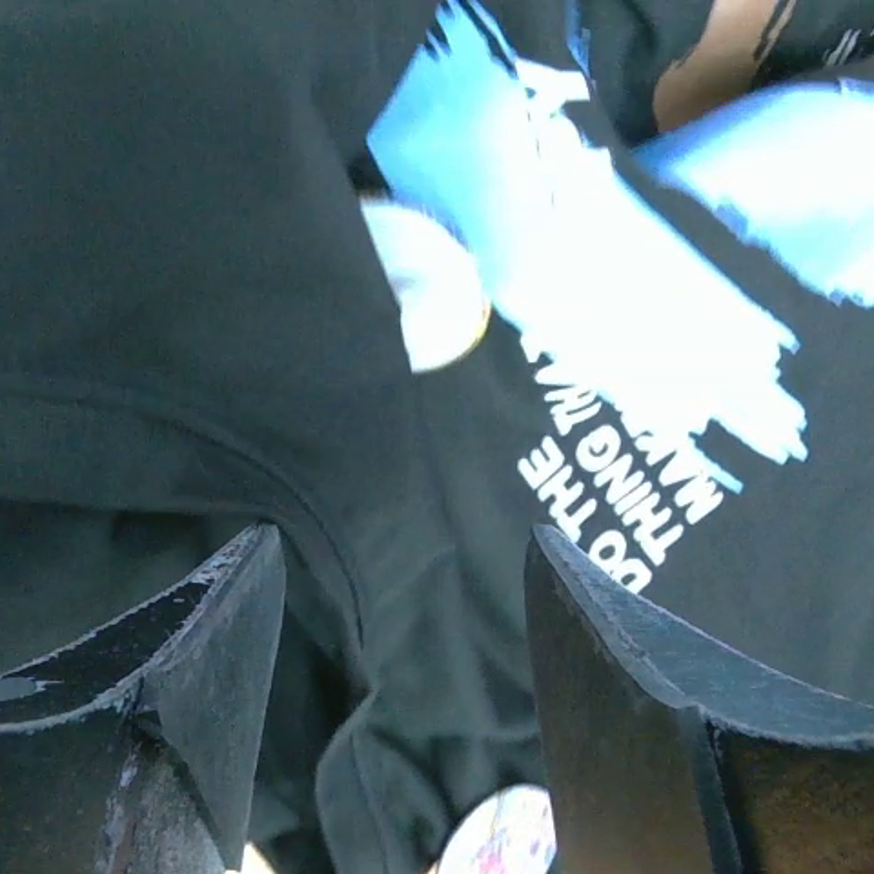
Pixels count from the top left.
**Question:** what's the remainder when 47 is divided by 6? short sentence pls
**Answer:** The remainder is 5.

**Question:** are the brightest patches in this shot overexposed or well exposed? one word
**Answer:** Overexposed

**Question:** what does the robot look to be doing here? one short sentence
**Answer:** It seems to be reaching down to grasp or handle a dark piece of clothing.

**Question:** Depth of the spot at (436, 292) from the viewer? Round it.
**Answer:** 17 cm

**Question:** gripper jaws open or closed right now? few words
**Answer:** Open, with a wide gap

